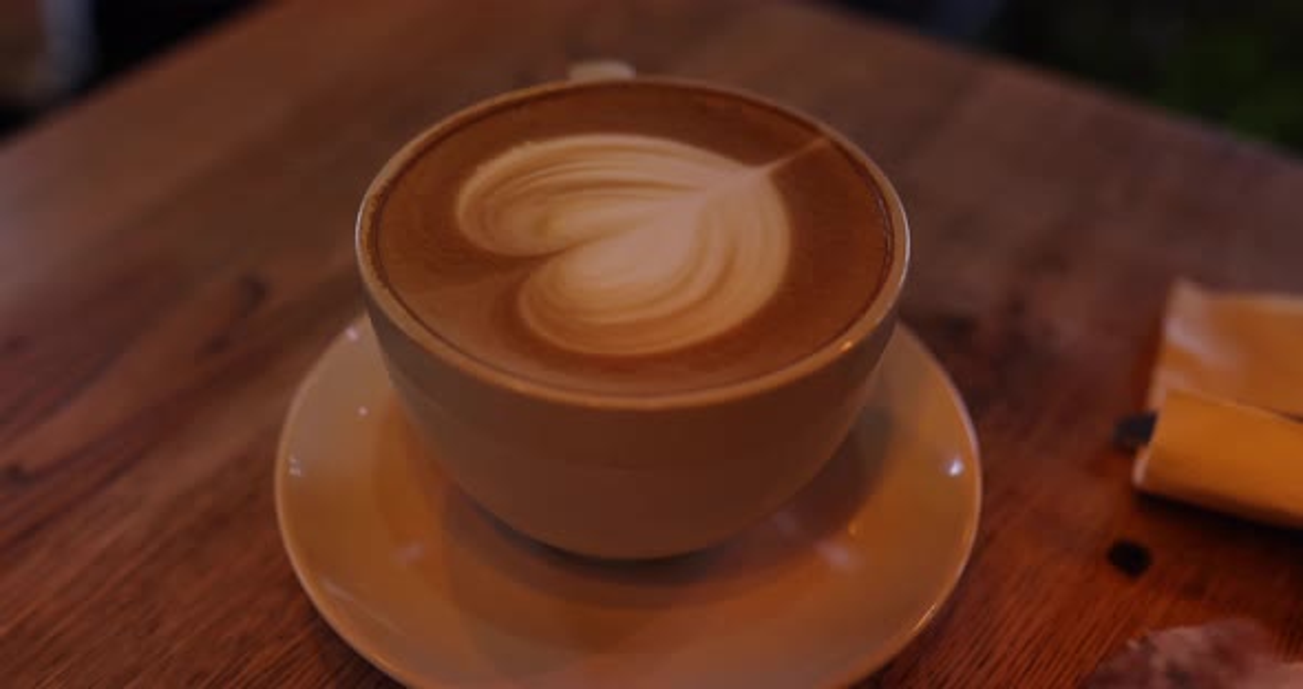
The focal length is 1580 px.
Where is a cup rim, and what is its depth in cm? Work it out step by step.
Position in the image: (597, 398)
Opposite edges: (358, 257), (902, 279)
Apparent size = sqrt((902 - 358)^2 + (279 - 257)^2) = 544 px
True size ≈ 10.4 cm
Depth = focal length * true size / apparent size = 1580 * 10.4 / 544 = 30.2 cm
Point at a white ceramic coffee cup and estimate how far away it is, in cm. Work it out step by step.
Position in the image: (623, 436)
Opposite edges: (403, 405), (849, 422)
Apparent size = sqrt((849 - 403)^2 + (422 - 405)^2) = 446 px
True size ≈ 8.5 cm
Depth = focal length * true size / apparent size = 1580 * 8.5 / 446 = 30.1 cm
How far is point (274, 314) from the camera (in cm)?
42.1
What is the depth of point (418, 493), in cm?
35.0
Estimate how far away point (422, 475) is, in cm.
35.5
